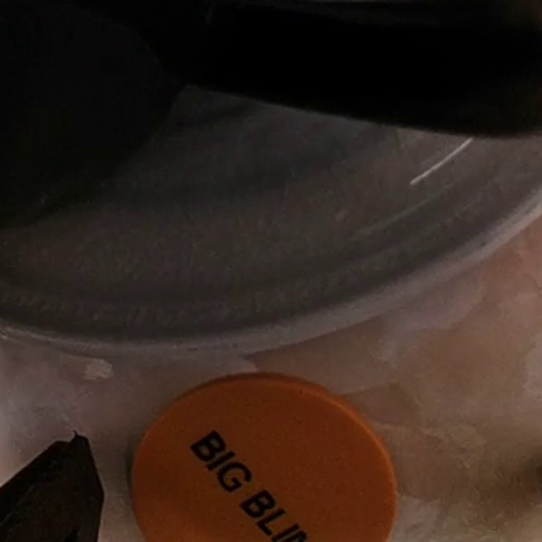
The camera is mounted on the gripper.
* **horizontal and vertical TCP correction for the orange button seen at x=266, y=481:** 0.4 inches to the left / 0.0 inches down
